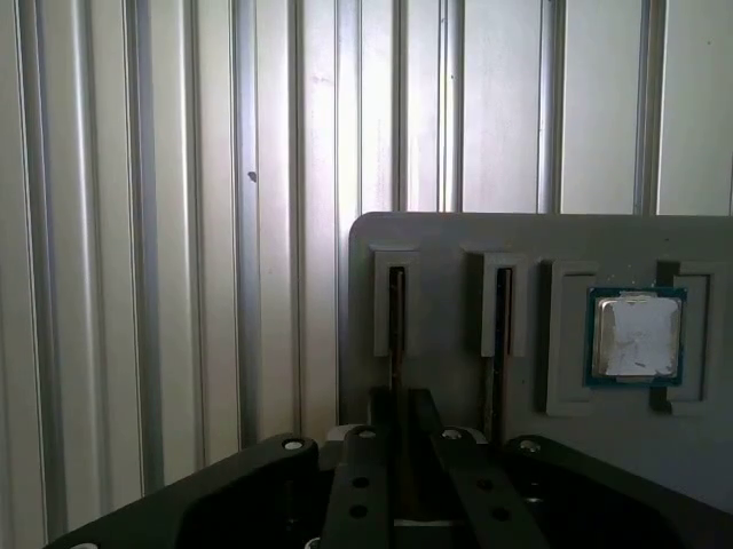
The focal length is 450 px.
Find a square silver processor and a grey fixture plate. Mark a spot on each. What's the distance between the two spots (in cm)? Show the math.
Square silver processor: at (637, 331), depth ≈ 16.2 cm
Grey fixture plate: at (668, 435), depth ≈ 17.7 cm
Offset across the image ≈ 4.8 cm
Depth offset = 17.7 - 16.2 = 1.5 cm
Distance = √(offset across the image² + depth offset²) = √(4.8² + 1.5²) = 5.0 cm
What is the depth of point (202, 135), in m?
0.17
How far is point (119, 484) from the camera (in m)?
0.18
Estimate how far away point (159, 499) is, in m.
0.09
